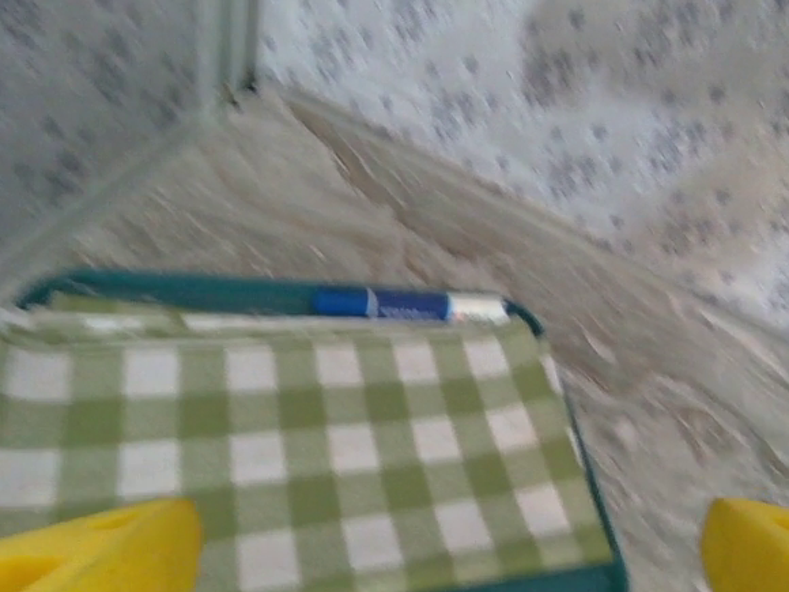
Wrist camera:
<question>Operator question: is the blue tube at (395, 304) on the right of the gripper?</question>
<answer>no</answer>
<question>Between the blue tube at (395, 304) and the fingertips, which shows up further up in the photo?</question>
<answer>the blue tube at (395, 304)</answer>
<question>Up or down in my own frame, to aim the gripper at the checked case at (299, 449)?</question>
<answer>down</answer>
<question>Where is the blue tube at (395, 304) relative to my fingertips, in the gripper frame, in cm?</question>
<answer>3.4 left, then 6.1 down, then 24.2 forward</answer>
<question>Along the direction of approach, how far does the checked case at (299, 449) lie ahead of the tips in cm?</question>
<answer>15.0</answer>
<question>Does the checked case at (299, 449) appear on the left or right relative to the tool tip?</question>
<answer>left</answer>
